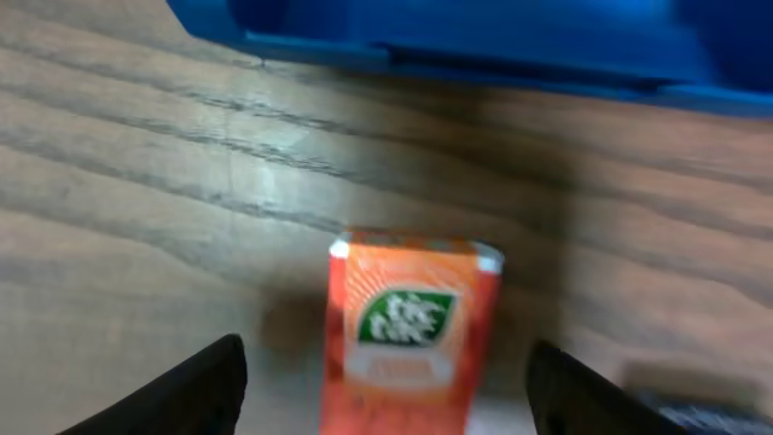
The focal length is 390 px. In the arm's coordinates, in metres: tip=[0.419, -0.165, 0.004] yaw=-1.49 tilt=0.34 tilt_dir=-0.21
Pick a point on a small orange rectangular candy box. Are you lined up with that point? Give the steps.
Small orange rectangular candy box: at (411, 332)
Spot straight below the gripper: (379, 363)
Offset right in the image: about 0.008 m
Offset up in the image: about 0.009 m
Image right, in the arm's axes = (cos(yaw), sin(yaw)) = (cos(-1.49), sin(-1.49)) = (0.081, -0.997)
Image up, in the arm's axes = (-sin(yaw), cos(yaw)) = (0.997, 0.081)
Move = offset right * image right + offset up * image up = 0.008 * (0.081, -0.997) + 0.009 * (0.997, 0.081) = (0.010, -0.007) m
New position = tip + move = (0.419, -0.165) + (0.010, -0.007) = (0.429, -0.172) m
Distance to move = sqrt(0.010^2 + (-0.007)^2) = 0.012 m
Lined up (within 0.02 m)? 0.012 < 0.02, so yes
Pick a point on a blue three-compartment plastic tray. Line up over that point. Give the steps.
Blue three-compartment plastic tray: at (484, 35)
Spot straight below the gripper: (379, 363)
Offset right in the image: about 0.024 m
Offset up in the image: about 0.079 m
Image right, in the arm's axes = (cos(yaw), sin(yaw)) = (cos(-1.49), sin(-1.49)) = (0.081, -0.997)
Image up, in the arm's axes = (-sin(yaw), cos(yaw)) = (0.997, 0.081)
Move = offset right * image right + offset up * image up = 0.024 * (0.081, -0.997) + 0.079 * (0.997, 0.081) = (0.081, -0.018) m
New position = tip + move = (0.419, -0.165) + (0.081, -0.018) = (0.500, -0.183) m
Distance to move = sqrt(0.081^2 + (-0.018)^2) = 0.083 m
Lined up before moving (within 0.02 m)? 0.083 >= 0.02, so no
